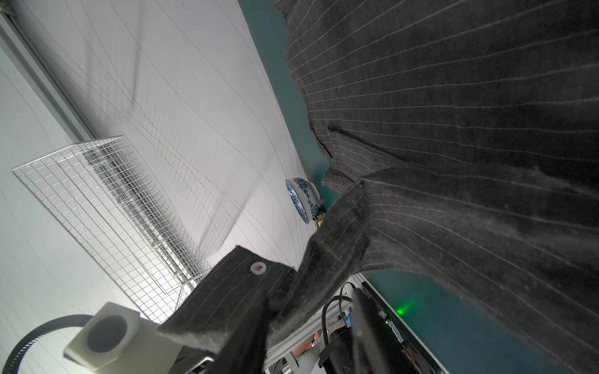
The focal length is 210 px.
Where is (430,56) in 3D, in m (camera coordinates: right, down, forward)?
(0.074, -0.069, 0.123)

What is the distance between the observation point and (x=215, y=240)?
0.584 meters

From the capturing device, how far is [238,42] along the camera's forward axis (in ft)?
1.554

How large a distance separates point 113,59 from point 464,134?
0.607 metres

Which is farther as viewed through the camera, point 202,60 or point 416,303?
point 202,60

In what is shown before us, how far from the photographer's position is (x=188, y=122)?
49.2cm

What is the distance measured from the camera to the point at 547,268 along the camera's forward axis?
10.3 centimetres

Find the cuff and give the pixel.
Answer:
(226,298)

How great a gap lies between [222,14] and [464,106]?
522mm

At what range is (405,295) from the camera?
1.031 feet

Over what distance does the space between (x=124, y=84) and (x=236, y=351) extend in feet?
1.885

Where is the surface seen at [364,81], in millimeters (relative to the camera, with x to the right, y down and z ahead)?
(54, -84, 188)

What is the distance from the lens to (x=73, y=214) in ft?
1.445

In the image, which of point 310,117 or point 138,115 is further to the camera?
point 138,115

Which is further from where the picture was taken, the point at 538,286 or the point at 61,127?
the point at 61,127

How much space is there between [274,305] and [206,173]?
0.490m

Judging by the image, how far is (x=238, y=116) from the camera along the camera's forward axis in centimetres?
51.5

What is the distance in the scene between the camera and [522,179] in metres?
0.101
